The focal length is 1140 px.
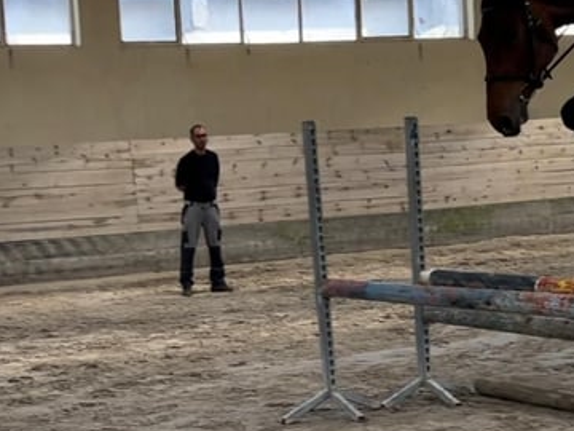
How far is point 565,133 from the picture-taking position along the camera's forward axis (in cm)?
1457

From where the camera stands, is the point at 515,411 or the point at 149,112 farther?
the point at 149,112

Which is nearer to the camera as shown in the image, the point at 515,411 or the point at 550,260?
the point at 515,411

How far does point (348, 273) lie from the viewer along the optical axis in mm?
11210

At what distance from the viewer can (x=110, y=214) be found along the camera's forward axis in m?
12.5

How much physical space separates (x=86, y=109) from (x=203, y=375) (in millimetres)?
7998

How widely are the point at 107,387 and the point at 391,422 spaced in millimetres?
1976

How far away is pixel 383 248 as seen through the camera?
13.5 meters

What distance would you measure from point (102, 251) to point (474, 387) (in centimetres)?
757

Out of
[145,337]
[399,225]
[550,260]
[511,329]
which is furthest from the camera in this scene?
[399,225]

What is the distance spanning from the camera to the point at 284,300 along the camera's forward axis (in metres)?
9.66

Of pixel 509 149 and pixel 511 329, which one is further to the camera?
pixel 509 149

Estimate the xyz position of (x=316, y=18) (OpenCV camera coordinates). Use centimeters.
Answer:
(40, -257, 1519)

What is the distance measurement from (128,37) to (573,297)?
35.7 feet

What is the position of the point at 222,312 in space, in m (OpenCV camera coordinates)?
(-0.52, 0.78, 9.28)

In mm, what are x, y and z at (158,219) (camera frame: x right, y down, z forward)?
(-1408, 51, 12759)

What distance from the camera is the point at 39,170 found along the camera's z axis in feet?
40.3

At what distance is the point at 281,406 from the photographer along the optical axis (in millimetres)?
5515

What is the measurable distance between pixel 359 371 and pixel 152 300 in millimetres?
4441

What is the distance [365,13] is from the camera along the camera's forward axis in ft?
50.6

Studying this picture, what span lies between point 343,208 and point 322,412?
821 cm

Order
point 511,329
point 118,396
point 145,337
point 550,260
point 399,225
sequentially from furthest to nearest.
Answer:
point 399,225, point 550,260, point 145,337, point 118,396, point 511,329

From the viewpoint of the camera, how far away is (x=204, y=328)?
8475 millimetres
